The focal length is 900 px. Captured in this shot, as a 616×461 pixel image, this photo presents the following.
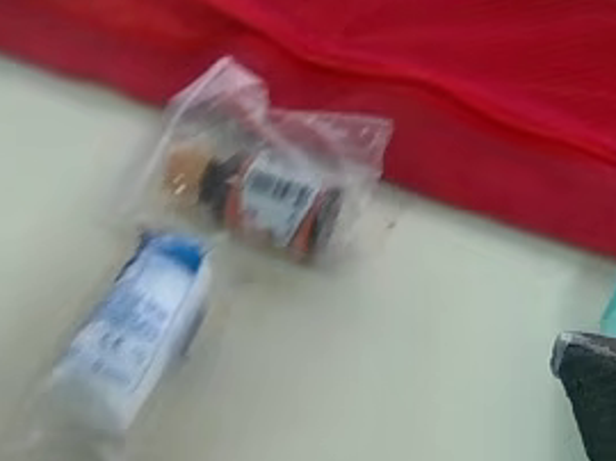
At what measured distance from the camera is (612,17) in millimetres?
406

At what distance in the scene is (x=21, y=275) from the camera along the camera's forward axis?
290 mm

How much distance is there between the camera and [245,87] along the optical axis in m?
0.334

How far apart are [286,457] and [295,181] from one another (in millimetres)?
98

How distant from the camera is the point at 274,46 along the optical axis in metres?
0.371

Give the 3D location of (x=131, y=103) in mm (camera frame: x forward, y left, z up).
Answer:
(352, 71, 50)

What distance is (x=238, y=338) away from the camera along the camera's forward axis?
0.282 m

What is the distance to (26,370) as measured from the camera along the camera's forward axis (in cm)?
26.4

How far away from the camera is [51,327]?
277 millimetres

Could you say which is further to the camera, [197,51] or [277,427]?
[197,51]

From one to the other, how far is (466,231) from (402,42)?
99mm

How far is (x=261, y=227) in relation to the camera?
1.019 ft

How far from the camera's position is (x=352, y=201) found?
0.319 metres

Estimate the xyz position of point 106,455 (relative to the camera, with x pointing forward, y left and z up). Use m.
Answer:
(0.248, 0.059, -0.065)

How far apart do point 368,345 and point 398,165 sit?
0.261ft

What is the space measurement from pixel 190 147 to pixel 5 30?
0.374 feet

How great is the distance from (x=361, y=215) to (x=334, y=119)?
0.129ft

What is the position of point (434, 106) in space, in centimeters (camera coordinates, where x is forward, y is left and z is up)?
(35.4, -4.6, 4.6)

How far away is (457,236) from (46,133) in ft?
0.516
